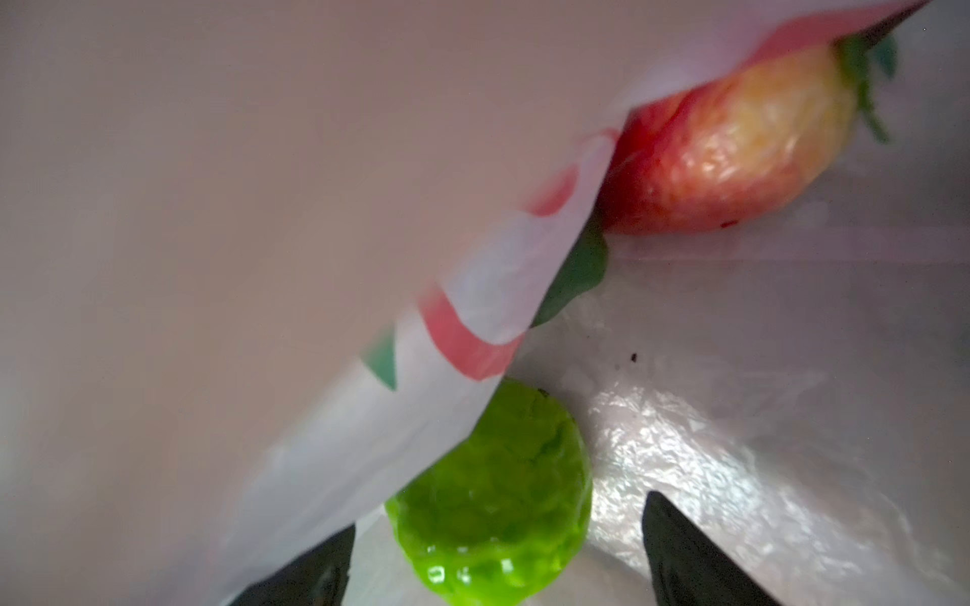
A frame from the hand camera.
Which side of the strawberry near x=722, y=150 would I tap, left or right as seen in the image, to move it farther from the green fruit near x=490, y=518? Left
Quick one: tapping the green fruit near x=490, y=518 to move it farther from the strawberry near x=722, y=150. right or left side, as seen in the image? Right
